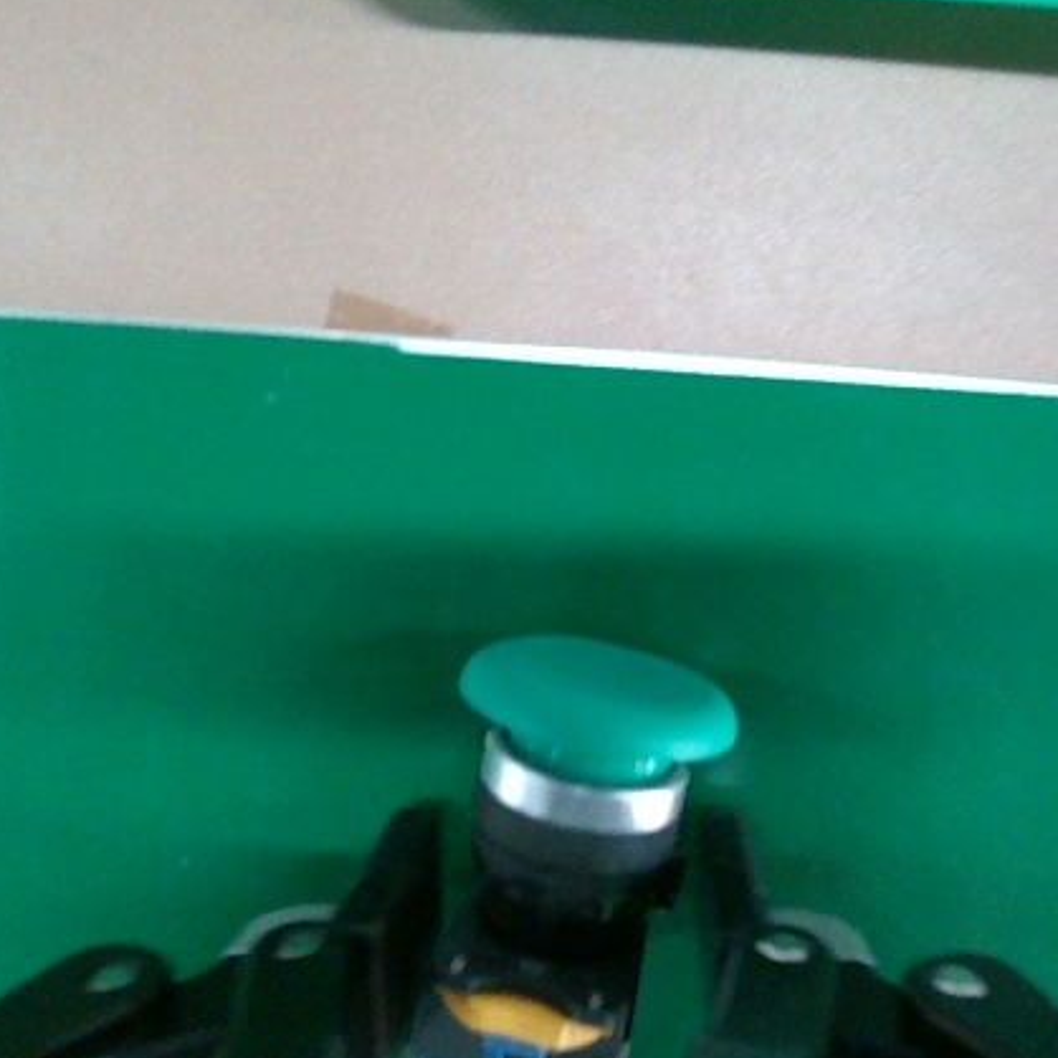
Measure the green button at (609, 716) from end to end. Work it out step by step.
Real size: about 3.8 cm
Edge pixels: (458, 678), (733, 747)
Apparent size = sqrt((733 - 458)^2 + (747 - 678)^2) = 284 px
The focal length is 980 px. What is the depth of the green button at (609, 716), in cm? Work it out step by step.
Distance from the camera = focal length * real size / apparent size = 980 * 3.8 / 284 = 13.1 cm
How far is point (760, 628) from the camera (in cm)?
15.0
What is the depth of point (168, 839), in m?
0.16
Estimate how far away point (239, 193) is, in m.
0.22
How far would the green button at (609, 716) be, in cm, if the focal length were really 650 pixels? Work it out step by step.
Distance from the camera = focal length * real size / apparent size = 650 * 3.8 / 284 = 8.7 cm
